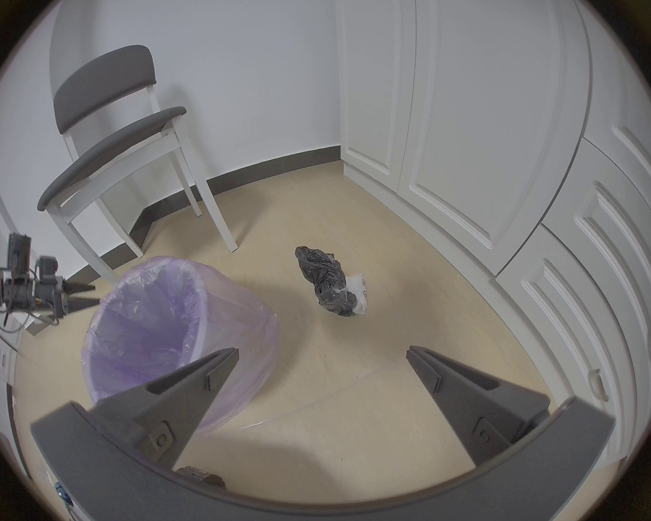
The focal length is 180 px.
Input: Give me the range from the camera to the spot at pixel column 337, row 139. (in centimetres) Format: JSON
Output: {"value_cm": 94}
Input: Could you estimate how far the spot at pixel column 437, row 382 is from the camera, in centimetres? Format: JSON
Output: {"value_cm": 7}
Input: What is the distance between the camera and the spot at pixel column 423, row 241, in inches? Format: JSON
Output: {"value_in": 22}
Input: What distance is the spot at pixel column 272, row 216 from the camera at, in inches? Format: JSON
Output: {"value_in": 27}
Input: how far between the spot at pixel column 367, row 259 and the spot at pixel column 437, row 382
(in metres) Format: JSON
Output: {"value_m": 0.46}
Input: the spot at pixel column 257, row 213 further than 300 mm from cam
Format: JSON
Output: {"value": true}
